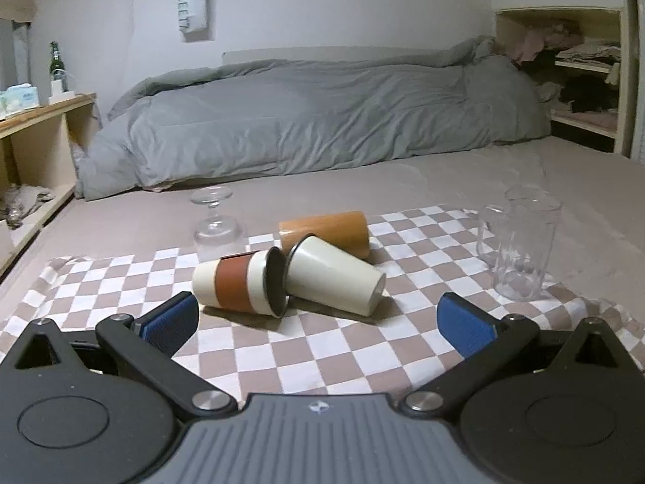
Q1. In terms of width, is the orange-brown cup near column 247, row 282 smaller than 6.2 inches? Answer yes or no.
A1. Yes.

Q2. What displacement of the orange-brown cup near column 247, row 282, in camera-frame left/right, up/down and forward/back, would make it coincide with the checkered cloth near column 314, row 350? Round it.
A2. Right: 3 inches, down: 3 inches, back: 1 inch.

